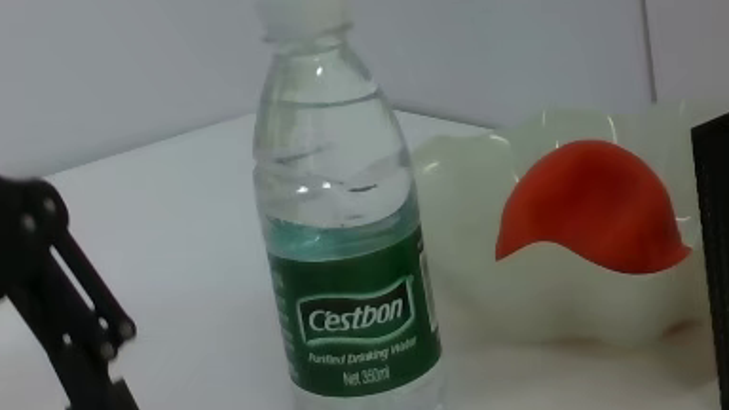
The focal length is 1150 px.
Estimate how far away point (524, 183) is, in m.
0.508
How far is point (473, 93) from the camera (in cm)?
86.3
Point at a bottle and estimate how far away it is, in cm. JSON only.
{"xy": [344, 257], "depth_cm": 40.6}
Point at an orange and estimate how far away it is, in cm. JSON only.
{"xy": [587, 207], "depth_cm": 50.0}
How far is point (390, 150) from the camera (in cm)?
41.1
